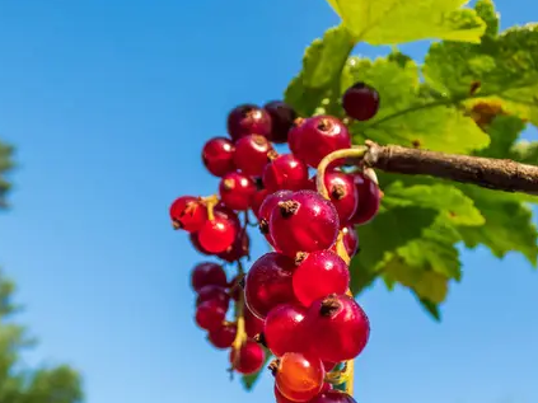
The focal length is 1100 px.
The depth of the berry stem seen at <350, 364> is 13.8 centimeters.
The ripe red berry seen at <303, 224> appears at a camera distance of 13.7 centimeters.
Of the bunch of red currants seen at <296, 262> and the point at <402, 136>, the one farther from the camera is the point at <402, 136>.
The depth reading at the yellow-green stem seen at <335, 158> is 15.6 centimeters.
